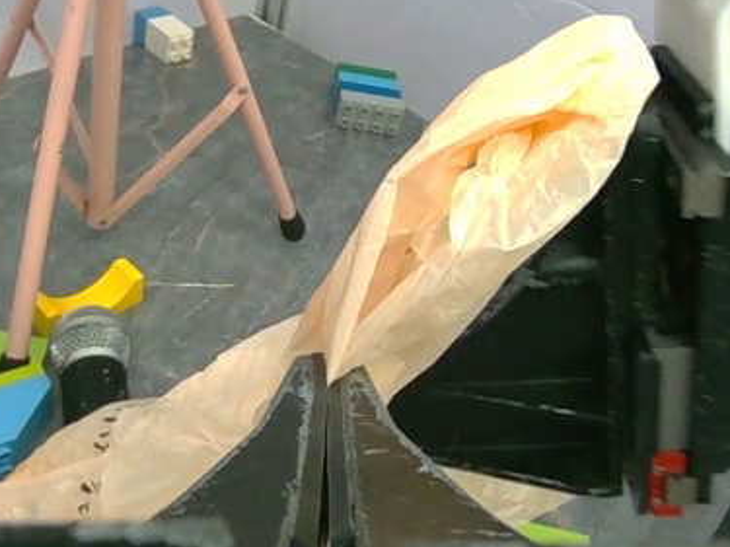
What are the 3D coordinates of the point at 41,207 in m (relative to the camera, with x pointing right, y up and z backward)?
(-0.188, 0.038, -0.484)

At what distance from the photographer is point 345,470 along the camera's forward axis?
9.4cm

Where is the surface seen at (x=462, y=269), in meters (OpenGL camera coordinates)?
(0.014, 0.001, -0.122)

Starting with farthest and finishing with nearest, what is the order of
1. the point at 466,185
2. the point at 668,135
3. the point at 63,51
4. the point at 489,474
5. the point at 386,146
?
1. the point at 386,146
2. the point at 63,51
3. the point at 489,474
4. the point at 668,135
5. the point at 466,185

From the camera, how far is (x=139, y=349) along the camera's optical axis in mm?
571

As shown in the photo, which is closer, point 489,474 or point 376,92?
point 489,474

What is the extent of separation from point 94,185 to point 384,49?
0.448 meters

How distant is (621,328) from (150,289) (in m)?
0.479

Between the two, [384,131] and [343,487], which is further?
[384,131]

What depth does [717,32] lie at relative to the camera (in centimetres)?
15.9

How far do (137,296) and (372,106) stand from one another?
346 mm

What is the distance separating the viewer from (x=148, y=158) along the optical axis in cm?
73.5

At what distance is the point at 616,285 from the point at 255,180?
589 millimetres

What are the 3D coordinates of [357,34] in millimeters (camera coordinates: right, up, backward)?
(-10, 272, -959)

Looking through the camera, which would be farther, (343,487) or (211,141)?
(211,141)

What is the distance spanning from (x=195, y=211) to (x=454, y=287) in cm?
59.5

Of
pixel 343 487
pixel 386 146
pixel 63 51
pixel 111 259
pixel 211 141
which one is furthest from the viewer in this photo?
pixel 386 146

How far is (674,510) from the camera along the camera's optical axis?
20.3cm

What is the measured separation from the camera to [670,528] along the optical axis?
22.12 inches

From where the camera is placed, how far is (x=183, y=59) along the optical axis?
87.2 centimetres

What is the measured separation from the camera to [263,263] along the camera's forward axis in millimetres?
666

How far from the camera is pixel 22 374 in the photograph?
494mm

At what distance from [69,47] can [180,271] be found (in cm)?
21.6
